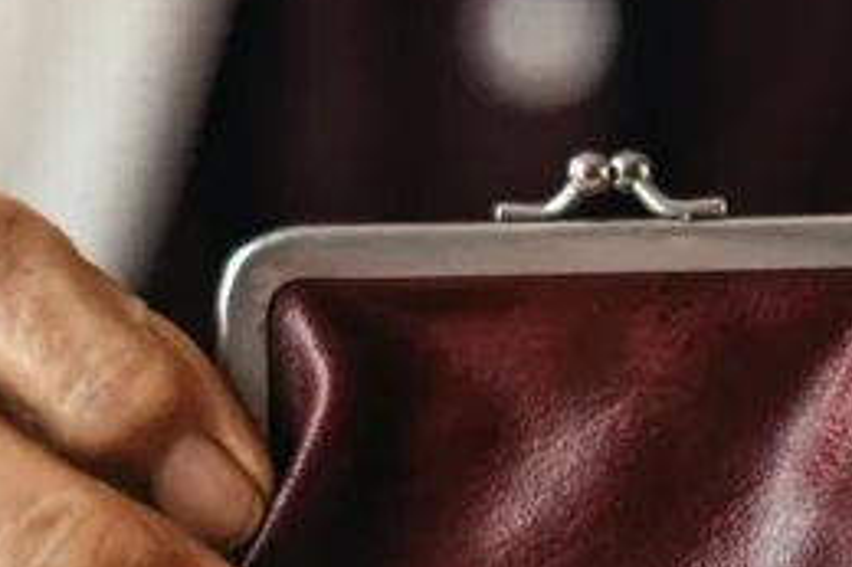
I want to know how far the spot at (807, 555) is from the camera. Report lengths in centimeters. 35.2cm
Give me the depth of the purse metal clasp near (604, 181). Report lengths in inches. 14.6in
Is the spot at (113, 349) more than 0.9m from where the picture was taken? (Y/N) N
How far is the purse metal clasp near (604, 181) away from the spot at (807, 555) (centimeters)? 5.2cm
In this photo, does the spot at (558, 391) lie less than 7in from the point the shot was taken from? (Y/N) N
